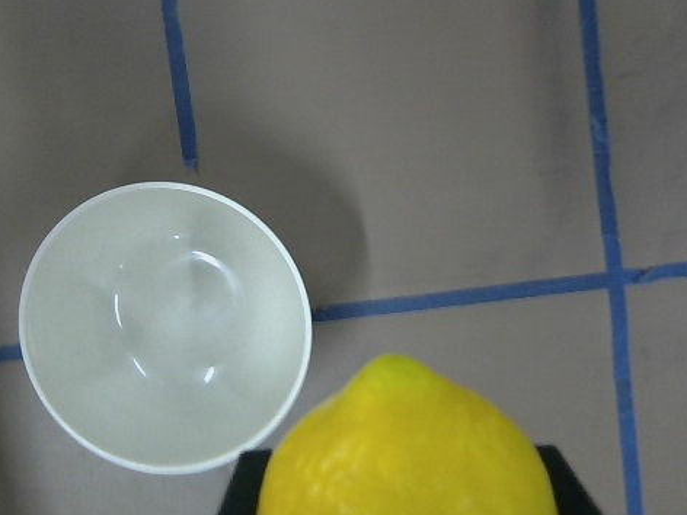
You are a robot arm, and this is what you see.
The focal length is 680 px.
Query: Can I get the width of the bowl?
1. 0.151 meters 2. 0.260 meters
Result: 1
